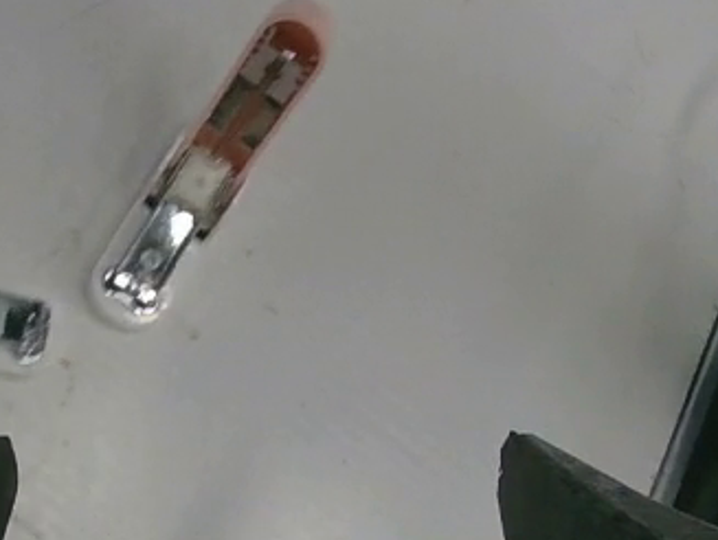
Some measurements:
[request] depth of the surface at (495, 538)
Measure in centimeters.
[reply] 30.8 cm
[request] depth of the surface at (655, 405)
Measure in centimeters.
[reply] 36.1 cm
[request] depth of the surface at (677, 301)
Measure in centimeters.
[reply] 38.3 cm
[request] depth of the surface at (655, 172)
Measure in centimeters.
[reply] 39.8 cm
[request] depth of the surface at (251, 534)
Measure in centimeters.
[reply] 26.7 cm
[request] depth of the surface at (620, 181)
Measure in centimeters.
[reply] 38.7 cm
